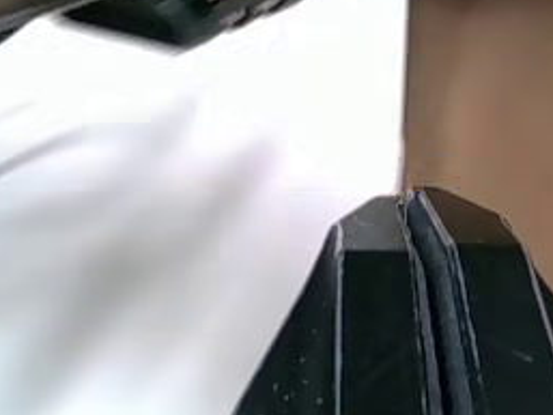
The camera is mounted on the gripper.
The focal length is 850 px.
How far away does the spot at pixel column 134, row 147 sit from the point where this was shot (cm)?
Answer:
I'd say 29.7cm.
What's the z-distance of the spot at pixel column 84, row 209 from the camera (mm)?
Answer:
I'd estimate 273mm.
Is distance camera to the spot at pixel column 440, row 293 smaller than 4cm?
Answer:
no
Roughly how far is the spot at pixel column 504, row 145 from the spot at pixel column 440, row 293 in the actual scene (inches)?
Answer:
roughly 1.8in
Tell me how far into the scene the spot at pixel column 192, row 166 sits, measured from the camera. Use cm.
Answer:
Estimated at 28.5cm.
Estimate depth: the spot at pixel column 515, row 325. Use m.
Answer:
Estimated at 0.067m.
